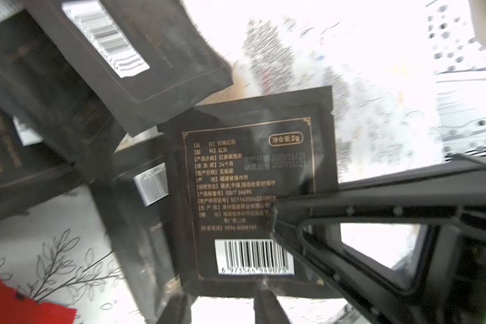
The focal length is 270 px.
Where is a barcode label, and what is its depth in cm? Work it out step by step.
Position in the image: (87, 14)
Edges: (77, 0), (134, 75)
Size in pixels = √((134 - 77)² + (75 - 0)²) = 94 px
True size ≈ 3.7 cm
Distance = focal length · true size / size in pixels = 270 · 3.7 / 94 = 10.6 cm
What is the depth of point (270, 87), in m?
0.212
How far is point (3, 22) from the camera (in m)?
0.097
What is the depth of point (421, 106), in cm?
44.1
